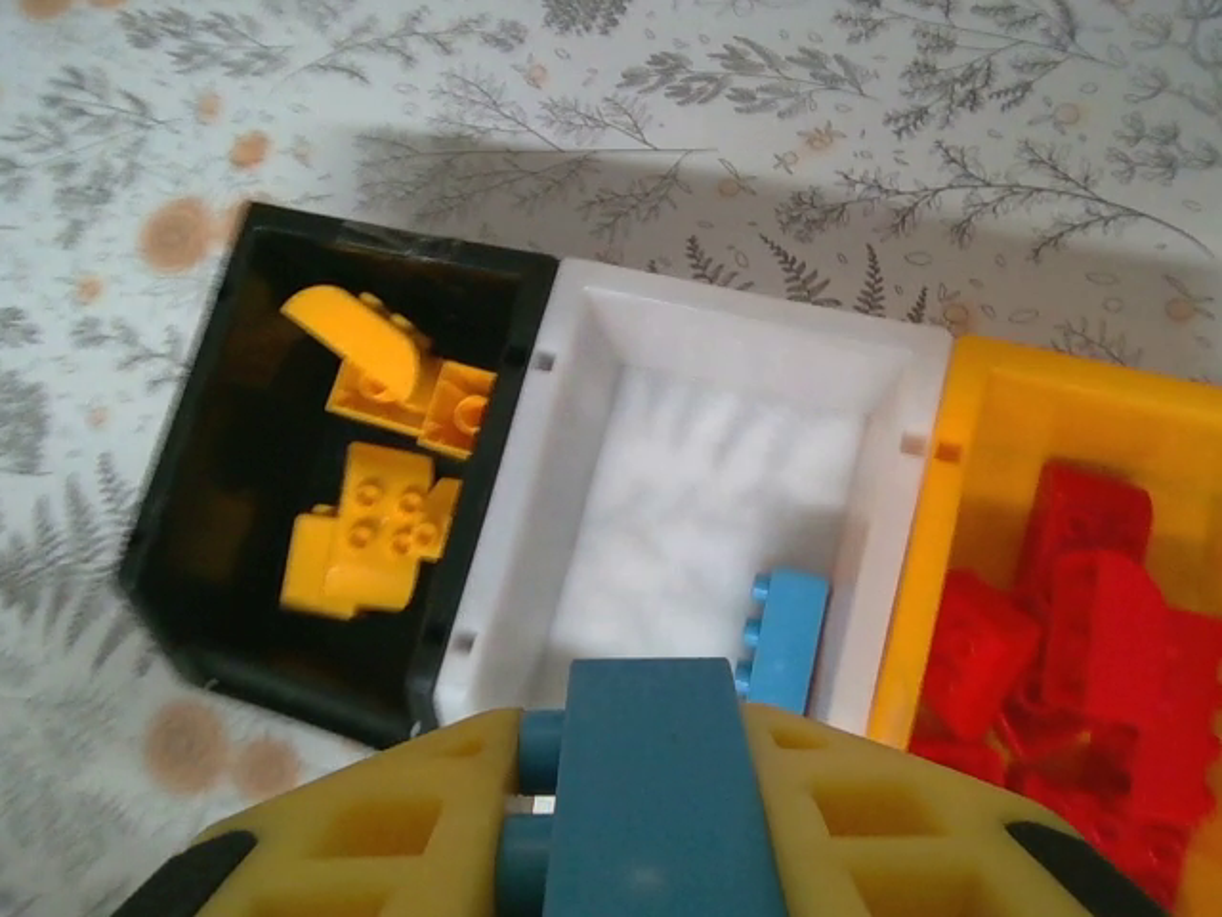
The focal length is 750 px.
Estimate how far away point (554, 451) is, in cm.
24.3
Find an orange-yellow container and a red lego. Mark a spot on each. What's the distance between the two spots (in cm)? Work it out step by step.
Orange-yellow container: pixel (1024, 409), depth ≈ 23.1 cm
Red lego: pixel (986, 640), depth ≈ 22.3 cm
Difference in the image plane ≈ 7.2 cm
Depth difference = 23.1 − 22.3 = 0.8 cm
Total distance = √(difference in the image plane² + depth difference²) = √(7.2² + 0.8²) = 7.2 cm
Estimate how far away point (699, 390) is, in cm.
30.0
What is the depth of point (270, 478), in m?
0.299
